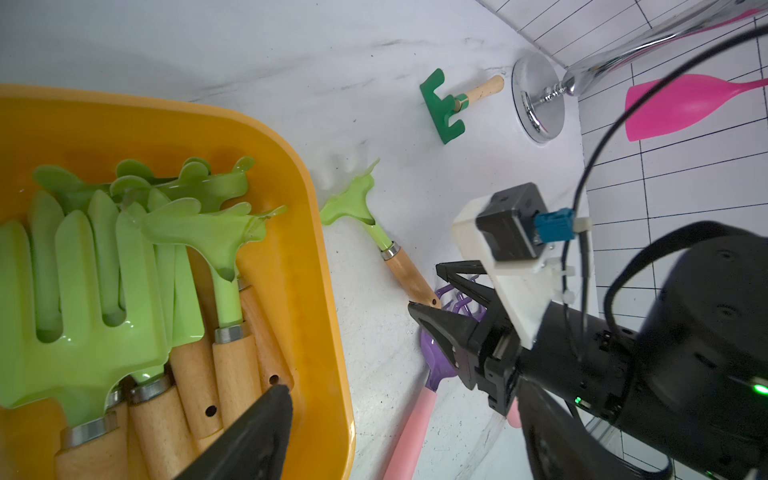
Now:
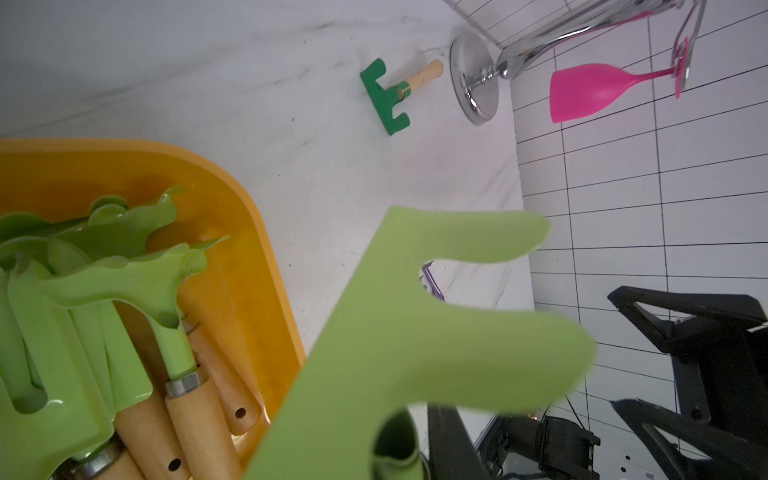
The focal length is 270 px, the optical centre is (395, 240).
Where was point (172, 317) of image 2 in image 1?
[229, 272]
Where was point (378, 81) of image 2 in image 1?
[436, 91]
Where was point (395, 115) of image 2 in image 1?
[451, 123]
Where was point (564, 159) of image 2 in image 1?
[644, 185]
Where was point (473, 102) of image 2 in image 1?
[535, 120]
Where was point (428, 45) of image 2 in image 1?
[490, 64]
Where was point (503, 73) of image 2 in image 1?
[570, 90]
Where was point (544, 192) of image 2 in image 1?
[618, 221]
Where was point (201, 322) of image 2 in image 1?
[253, 285]
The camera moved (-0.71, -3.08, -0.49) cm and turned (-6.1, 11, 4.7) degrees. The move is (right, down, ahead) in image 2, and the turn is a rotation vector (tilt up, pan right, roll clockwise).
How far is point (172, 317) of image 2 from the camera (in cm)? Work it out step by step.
Match in image 1: (229, 272)
Lens distortion: small
Without the rotation = (229, 272) rotated by (6.1, -11, -4.7) degrees = (152, 263)
Shift in y = 263 - 317 = -54 px
Pixels from centre = 263 - 240 = 23 px
Depth = (focal length * move down - pixels from centre * move ahead) / shift = (270 * (-3.08) - 23 * (-0.49)) / (-54) = (-831.6 - (-11.27)) / (-54) = -820.33 / (-54) = 15.2 cm
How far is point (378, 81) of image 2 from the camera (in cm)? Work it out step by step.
Match in image 1: (436, 91)
Lens distortion: small, but non-square pixels can throw off triangulation
Estimated depth: about 33.8 cm
